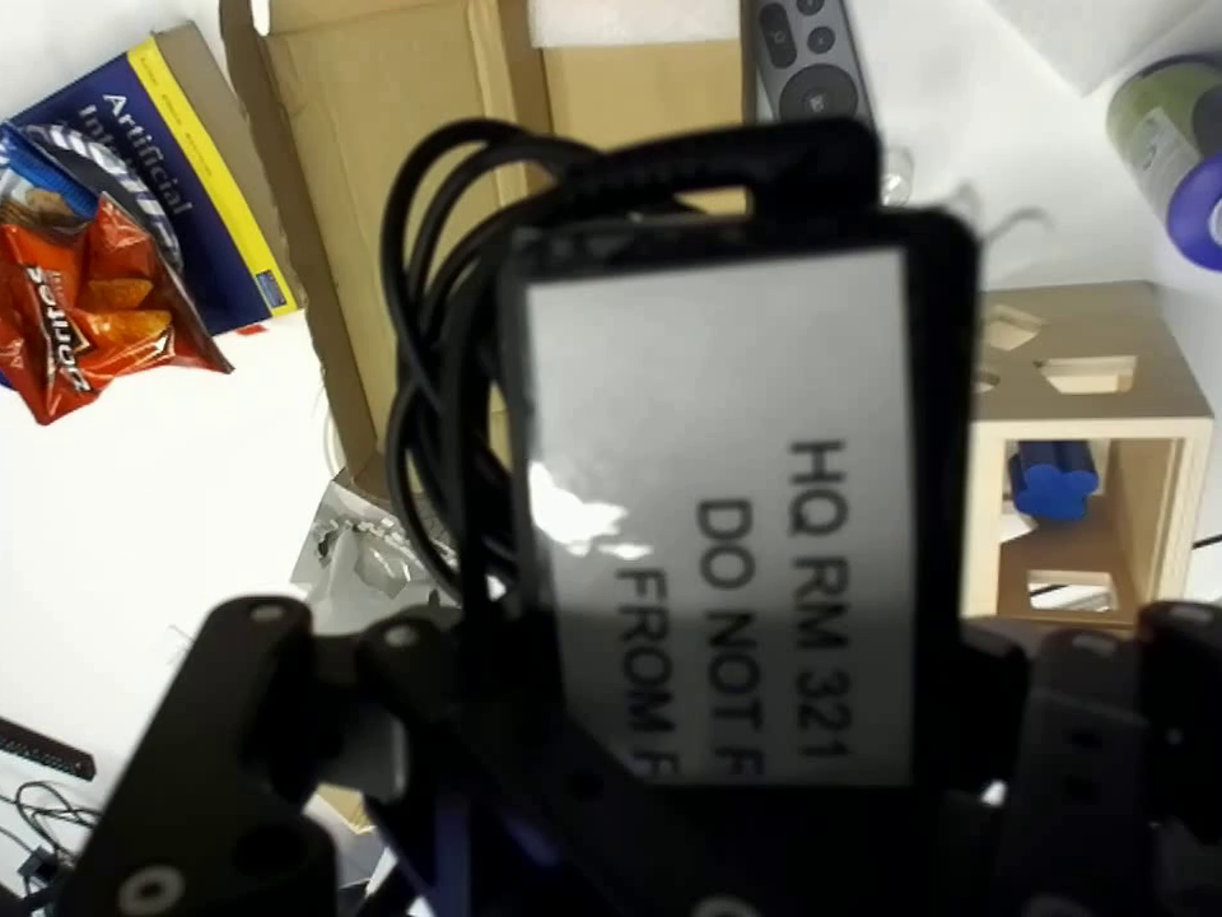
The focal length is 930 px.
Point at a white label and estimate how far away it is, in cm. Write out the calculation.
Pixel: (721, 437)
Endpoints: (537, 532), (911, 516)
Span in pixels = √((911 − 537)² + (532 − 516)²) = 374 px
True span ≈ 4.3 cm
Distance from the camera = focal length × true span / span in pixels = 930 × 4.3 / 374 = 10.7 cm
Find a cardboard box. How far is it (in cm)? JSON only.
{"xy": [364, 71], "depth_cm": 48.6}
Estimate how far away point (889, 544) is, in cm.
10.9
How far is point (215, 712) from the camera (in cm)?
10.3
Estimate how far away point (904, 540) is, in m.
0.11
